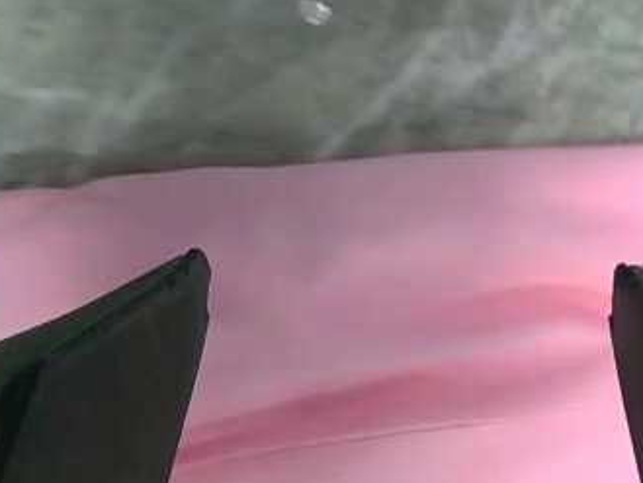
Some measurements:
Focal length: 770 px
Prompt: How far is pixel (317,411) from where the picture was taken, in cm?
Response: About 21.6 cm

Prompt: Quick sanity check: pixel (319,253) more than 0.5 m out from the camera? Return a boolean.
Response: False

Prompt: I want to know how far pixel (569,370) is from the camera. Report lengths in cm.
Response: About 23.3 cm

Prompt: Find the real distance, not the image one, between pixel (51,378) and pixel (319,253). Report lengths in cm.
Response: About 12.8 cm

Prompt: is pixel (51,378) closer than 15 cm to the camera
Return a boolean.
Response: True

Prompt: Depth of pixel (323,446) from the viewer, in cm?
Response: About 21.2 cm

